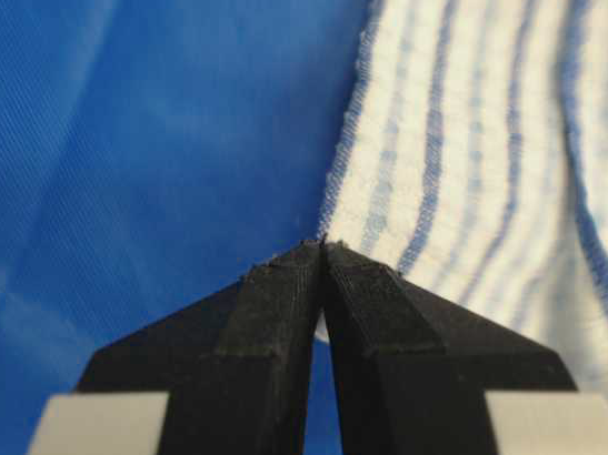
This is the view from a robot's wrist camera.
### What's the camera depth reading for pixel x=88, y=108? I need it in mm.
I'd estimate 241 mm.

### When you look at this picture and think about how far things are from the camera, which would you say is nearer, pixel x=340, y=34 or pixel x=236, y=299?
Pixel x=236, y=299 is the nearer one.

### Estimate the camera's range to pixel x=340, y=40. I need it in mm.
Somewhere near 250 mm.

### Roughly how far is pixel x=88, y=108 from pixel x=340, y=34 in the actual scene? I need it in mm.
About 91 mm apart.

### Which is further into the scene, pixel x=277, y=13 or pixel x=399, y=327?
pixel x=277, y=13

### Work out how far pixel x=547, y=110 is from the camera's viewpoint. I need it in mm.
Somewhere near 250 mm.

